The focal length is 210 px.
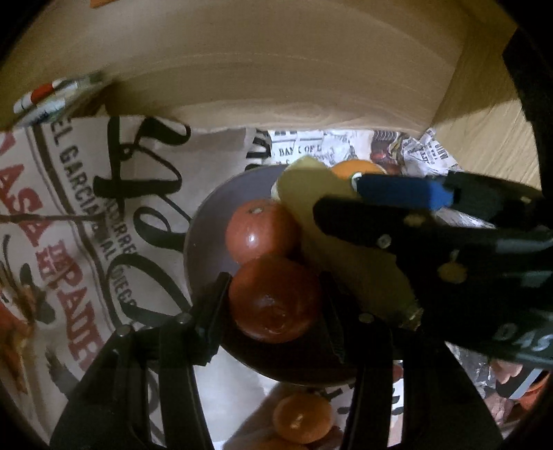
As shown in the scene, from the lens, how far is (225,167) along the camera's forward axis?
7.96 inches

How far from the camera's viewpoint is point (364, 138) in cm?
28.2

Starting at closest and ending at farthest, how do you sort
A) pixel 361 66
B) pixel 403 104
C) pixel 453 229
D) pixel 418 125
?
pixel 453 229, pixel 361 66, pixel 403 104, pixel 418 125

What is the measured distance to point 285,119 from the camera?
233mm

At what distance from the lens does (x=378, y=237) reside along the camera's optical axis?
6.9cm

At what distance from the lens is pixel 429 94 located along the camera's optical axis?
245 millimetres

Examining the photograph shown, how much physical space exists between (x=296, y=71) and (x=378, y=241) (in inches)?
8.16

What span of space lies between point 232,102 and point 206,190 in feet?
0.32

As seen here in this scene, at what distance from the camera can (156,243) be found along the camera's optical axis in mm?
154

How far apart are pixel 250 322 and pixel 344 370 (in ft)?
0.23

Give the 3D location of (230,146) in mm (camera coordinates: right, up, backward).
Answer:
(-44, 73, -191)

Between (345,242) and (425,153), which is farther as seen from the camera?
(425,153)

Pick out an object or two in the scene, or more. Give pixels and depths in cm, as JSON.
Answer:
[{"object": "bowl", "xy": [204, 225], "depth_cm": 15.0}, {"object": "red fruit", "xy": [274, 297], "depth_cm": 8.7}]

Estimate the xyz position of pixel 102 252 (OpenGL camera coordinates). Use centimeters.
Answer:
(-14.4, -2.4, -13.1)

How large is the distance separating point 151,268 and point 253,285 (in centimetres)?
9.5

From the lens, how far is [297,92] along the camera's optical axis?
0.21 m

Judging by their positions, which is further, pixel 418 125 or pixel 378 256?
pixel 418 125

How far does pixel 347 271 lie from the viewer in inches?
3.94
